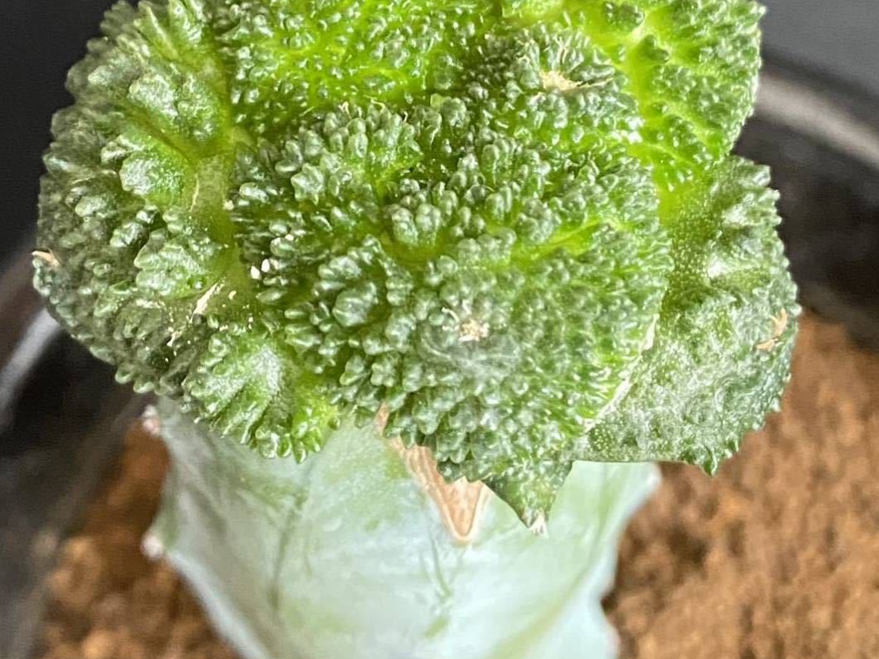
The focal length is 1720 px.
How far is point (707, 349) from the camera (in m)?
0.113
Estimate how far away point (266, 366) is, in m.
0.110
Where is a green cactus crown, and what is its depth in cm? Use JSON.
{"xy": [437, 175], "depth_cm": 10.9}
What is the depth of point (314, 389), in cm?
11.1
